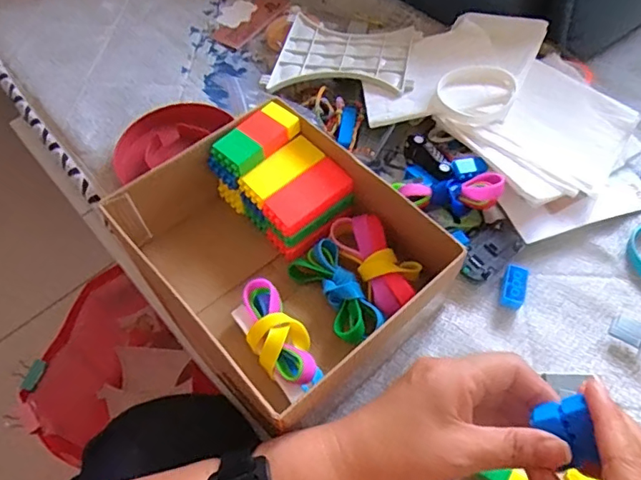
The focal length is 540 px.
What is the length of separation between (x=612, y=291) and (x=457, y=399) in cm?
21.4

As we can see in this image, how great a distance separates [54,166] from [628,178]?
21.69 inches

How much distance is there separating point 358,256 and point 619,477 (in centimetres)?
21.8

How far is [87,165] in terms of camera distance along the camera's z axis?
0.526m

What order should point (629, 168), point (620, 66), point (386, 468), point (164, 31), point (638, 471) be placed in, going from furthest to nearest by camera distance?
point (164, 31), point (620, 66), point (629, 168), point (386, 468), point (638, 471)

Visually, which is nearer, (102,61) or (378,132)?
(378,132)

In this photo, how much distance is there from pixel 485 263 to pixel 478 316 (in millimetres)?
43

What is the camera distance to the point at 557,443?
27.7cm

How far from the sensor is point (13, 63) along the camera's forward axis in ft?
1.999

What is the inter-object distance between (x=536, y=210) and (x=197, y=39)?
0.422 metres

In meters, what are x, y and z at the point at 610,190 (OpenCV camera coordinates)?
(0.251, -0.043, 0.465)

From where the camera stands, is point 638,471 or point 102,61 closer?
point 638,471

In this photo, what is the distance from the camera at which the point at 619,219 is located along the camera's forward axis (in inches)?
17.99

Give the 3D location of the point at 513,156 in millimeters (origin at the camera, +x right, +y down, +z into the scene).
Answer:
(163, -70, 454)

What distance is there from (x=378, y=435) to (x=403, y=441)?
0.014 metres

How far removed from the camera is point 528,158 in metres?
0.459

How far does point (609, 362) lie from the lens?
15.58 inches

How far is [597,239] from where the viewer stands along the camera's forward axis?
17.69 inches

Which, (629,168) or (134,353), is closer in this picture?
(629,168)

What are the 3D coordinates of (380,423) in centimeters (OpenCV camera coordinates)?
(3.3, 10.1, 29.6)

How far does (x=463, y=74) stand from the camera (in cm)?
49.0

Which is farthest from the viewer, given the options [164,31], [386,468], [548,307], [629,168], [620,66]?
[164,31]

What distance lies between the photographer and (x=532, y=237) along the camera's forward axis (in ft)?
1.436
